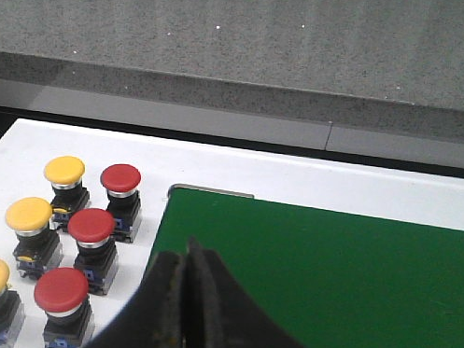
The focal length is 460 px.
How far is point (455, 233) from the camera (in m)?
0.395
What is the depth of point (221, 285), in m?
0.095
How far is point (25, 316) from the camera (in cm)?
40.1
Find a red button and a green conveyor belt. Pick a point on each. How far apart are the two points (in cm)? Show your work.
Red button: pixel (63, 288), depth ≈ 33.6 cm
Green conveyor belt: pixel (380, 294), depth ≈ 34.5 cm
Difference across the image ≈ 23.5 cm
Depth difference = 34.5 - 33.6 = 0.9 cm
Straight-line distance = √(difference across the image² + depth difference²) = √(23.5² + 0.9²) = 23.5 cm
